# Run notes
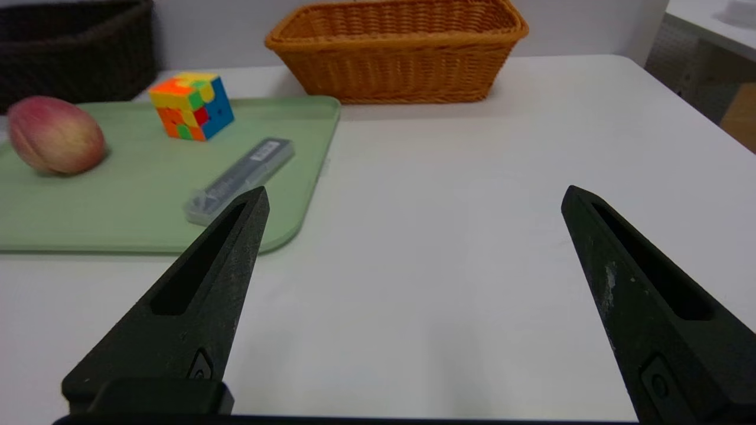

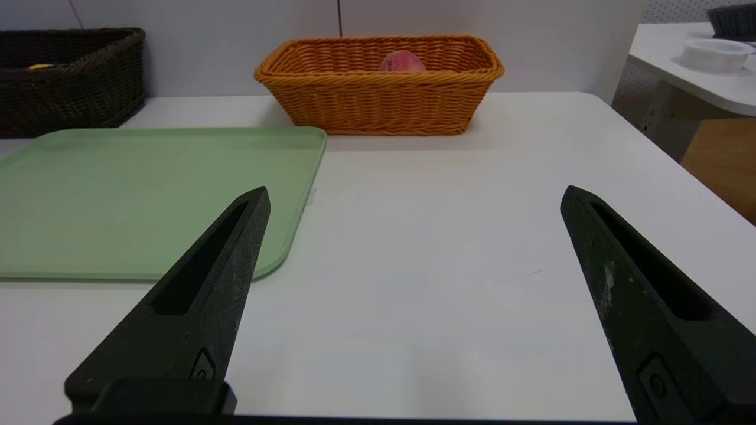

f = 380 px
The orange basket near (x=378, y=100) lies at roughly 448 millimeters from the camera.
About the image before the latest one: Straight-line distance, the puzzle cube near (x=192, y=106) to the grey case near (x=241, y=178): 127 millimeters.
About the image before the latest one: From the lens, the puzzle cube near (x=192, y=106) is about 400 millimeters away.
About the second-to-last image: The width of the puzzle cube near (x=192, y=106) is 76 millimeters.
